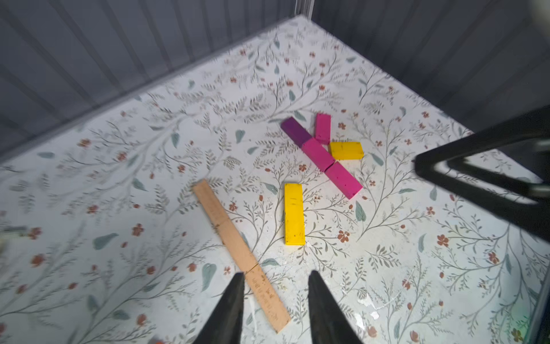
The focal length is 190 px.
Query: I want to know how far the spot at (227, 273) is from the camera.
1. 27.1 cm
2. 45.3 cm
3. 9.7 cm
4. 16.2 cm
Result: 1
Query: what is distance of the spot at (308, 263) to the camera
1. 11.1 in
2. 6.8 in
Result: 1
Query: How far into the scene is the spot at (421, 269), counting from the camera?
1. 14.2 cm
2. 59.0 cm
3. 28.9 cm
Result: 3
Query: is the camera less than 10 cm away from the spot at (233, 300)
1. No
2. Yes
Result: 2
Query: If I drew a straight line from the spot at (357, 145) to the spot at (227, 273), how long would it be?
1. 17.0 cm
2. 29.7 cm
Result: 2
